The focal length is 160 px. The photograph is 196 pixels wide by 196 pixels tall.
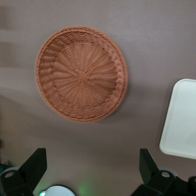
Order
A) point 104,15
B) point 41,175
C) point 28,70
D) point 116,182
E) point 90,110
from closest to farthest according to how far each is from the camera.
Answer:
point 41,175 < point 104,15 < point 90,110 < point 28,70 < point 116,182

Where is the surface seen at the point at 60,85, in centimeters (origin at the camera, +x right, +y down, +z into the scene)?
(-12.6, -4.3, 55.2)

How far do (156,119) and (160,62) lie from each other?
0.614 feet

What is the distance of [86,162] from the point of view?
62.8 cm

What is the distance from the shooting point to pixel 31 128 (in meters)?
0.641

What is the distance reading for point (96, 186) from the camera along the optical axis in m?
0.650

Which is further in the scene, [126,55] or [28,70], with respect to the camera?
[28,70]

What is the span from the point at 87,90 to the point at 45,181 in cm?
47.4

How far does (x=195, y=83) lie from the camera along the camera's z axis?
463 millimetres

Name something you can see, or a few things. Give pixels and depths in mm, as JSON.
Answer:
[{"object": "tray", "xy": [190, 118], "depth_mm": 494}, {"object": "basket", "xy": [82, 74], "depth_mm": 519}]

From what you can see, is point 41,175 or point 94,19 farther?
point 94,19

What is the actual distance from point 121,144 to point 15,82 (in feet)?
1.485

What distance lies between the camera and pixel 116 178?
618 mm

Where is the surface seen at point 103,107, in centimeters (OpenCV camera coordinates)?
(1.7, 3.0, 52.0)

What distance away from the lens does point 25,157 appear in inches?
27.07

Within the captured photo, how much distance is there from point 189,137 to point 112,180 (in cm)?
33.9

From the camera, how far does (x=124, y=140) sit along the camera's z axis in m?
0.566

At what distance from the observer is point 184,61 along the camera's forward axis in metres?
0.457
